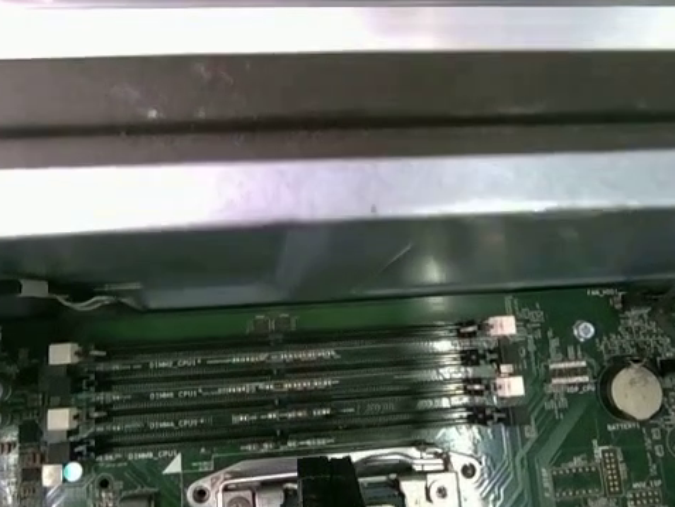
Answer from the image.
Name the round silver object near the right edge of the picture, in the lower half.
A coin battery
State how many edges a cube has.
12 edges
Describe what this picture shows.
A green computer circuit board with long dark memory slots, a metal-framed socket and a round battery sits beneath wide metal bars, with a dark gripper tip at the bottom edge.
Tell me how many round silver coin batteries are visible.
There is one round silver coin battery.
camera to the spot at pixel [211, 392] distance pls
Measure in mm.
About 192 mm.
